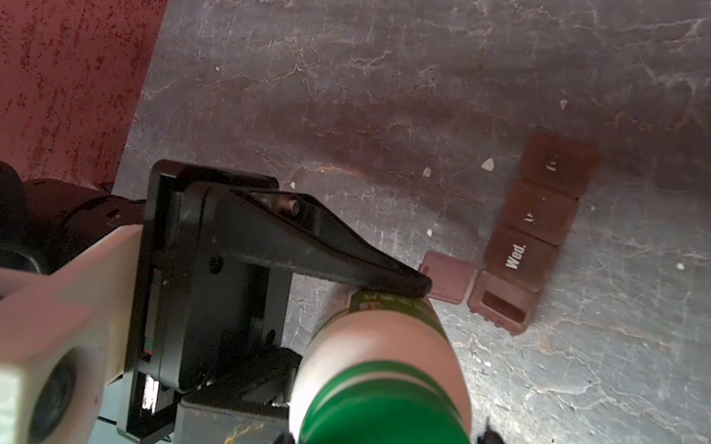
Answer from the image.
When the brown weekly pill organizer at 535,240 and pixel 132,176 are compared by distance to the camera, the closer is the brown weekly pill organizer at 535,240.
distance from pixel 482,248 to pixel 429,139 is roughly 0.089 m
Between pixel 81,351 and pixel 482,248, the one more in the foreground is pixel 81,351.
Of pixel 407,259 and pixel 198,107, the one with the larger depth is pixel 198,107.
